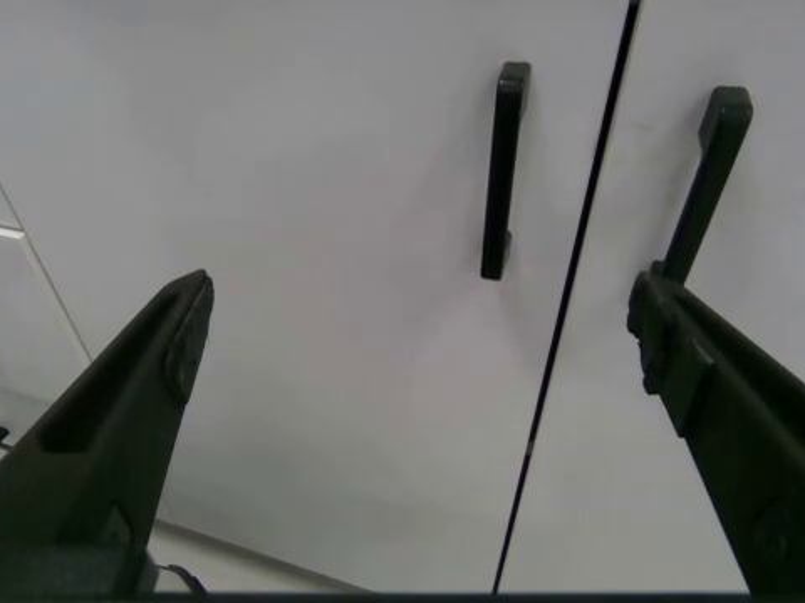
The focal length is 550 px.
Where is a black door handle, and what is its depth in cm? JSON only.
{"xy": [514, 81], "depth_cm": 17.7}
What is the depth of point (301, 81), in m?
0.24
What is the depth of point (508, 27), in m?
0.20
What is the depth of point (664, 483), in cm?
32.1
